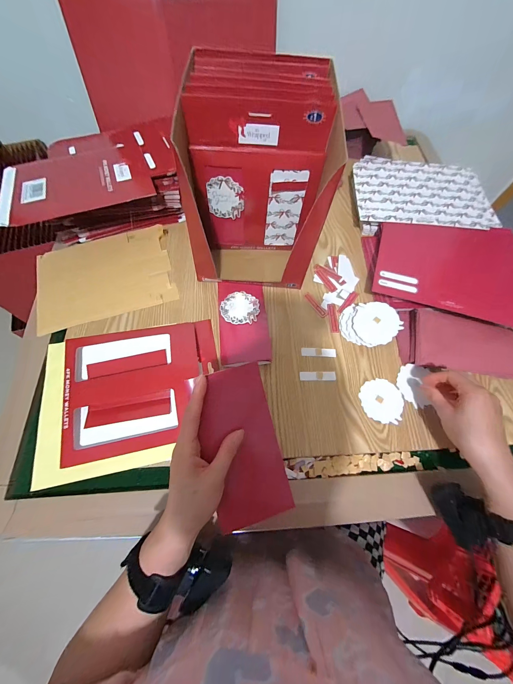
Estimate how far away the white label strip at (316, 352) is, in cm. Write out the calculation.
Edges: (301, 352), (336, 353)
Actual size ≈ 6.1 cm
Apparent size = √((336 - 301)² + (353 - 352)²) = 35 px
Focal length ≈ 260 px
Distance from the camera = focal length × actual size / apparent size = 260 × 6.1 / 35 = 45.3 cm
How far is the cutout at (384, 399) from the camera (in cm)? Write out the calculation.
Edges: (381, 378), (381, 423)
Actual size ≈ 7.3 cm
Apparent size = 423 - 378 = 45 px
Distance from the camera = focal length × actual size / apparent size = 260 × 7.3 / 45 = 42.2 cm
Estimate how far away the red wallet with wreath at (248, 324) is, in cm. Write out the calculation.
Edges: (243, 283), (246, 363)
Actual size ≈ 14.2 cm
Apparent size = √((246 - 243)² + (363 - 283)²) = 80 px
Distance from the camera = focal length × actual size / apparent size = 260 × 14.2 / 80 = 46.1 cm
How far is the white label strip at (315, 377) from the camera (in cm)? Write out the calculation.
Edges: (299, 376), (336, 376)
Actual size ≈ 6.1 cm
Apparent size = 336 - 299 = 37 px
Distance from the camera = focal length × actual size / apparent size = 260 × 6.1 / 37 = 42.9 cm
